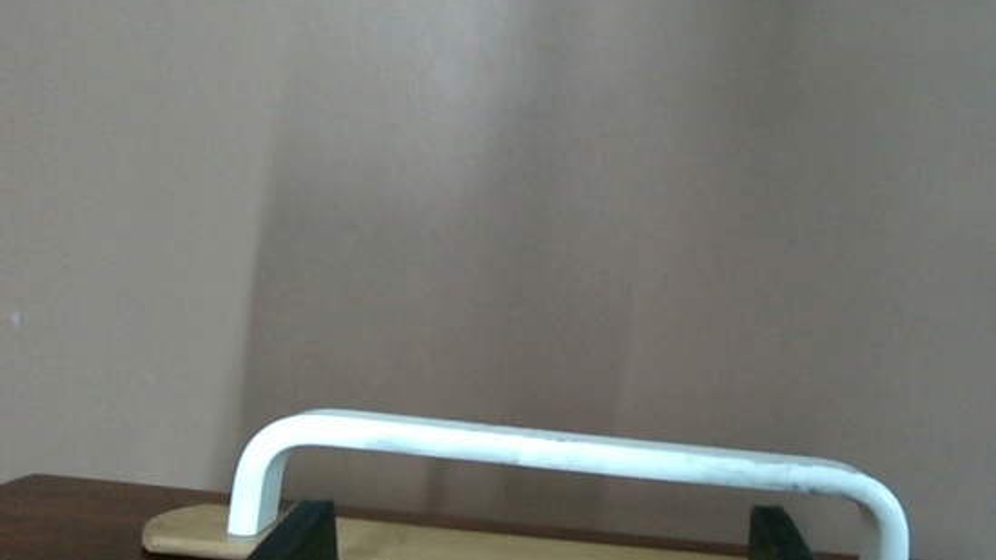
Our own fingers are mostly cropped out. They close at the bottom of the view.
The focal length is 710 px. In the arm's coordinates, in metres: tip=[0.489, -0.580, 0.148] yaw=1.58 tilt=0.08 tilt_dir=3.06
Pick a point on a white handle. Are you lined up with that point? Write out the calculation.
White handle: at (345, 430)
Spot straight below the gripper: (562, 409)
Gap right in the image ≈ -0.048 m
Gap up in the image ≈ 0.025 m, after correcting for the viewing angle (in raw pixels, the point is below the landing spot)
Image right, in the arm's axes = (cos(yaw), sin(yaw)) = (cos(1.58), sin(1.58)) = (-0.009, 1.000)
Image up, in the arm's axes = (-sin(yaw), cos(yaw)) = (-1.000, -0.009)
Move = gap right · image right + gap up · image up = -0.048 · (-0.009, 1.000) + 0.025 · (-1.000, -0.009) = (-0.025, -0.048) m
Goal = tip + move = (0.489, -0.580) + (-0.025, -0.048) = (0.464, -0.628) m
Length of the move = √((-0.025)² + (-0.048)²) = 0.054 m
Lined up (within 0.02 m)? 0.054 ≥ 0.02, so no
